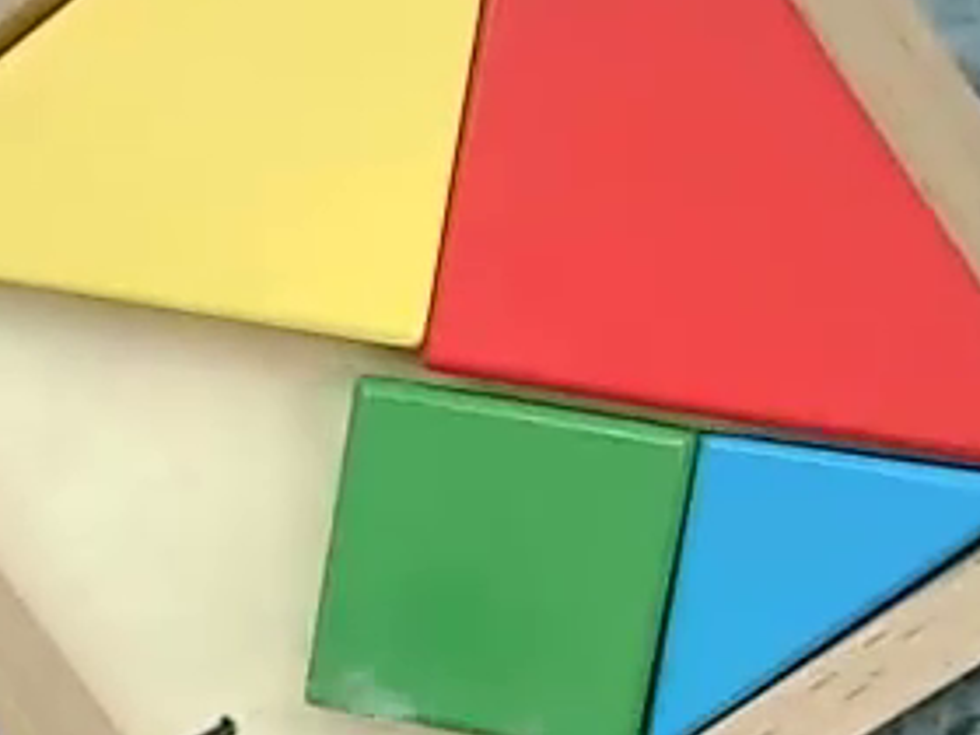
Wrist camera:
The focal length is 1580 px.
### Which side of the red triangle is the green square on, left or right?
Left

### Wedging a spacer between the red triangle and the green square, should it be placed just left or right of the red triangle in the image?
Left

